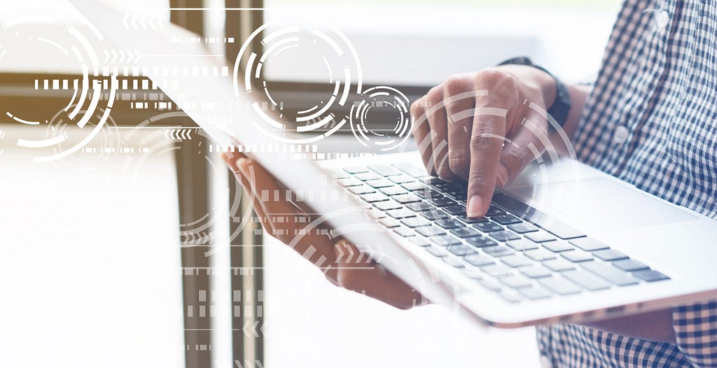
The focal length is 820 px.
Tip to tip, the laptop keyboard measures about 24.8 centimeters.
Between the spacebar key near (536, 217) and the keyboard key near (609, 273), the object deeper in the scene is the spacebar key.
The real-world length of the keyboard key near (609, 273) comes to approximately 3.9 centimeters.
